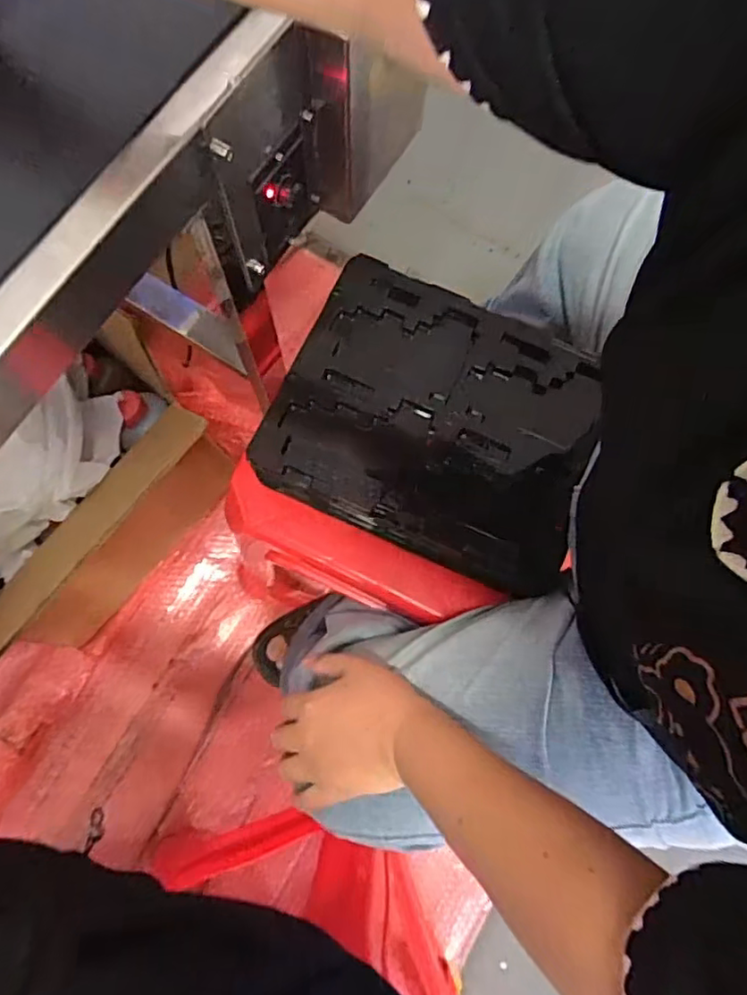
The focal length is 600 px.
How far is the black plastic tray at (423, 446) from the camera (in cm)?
52.3
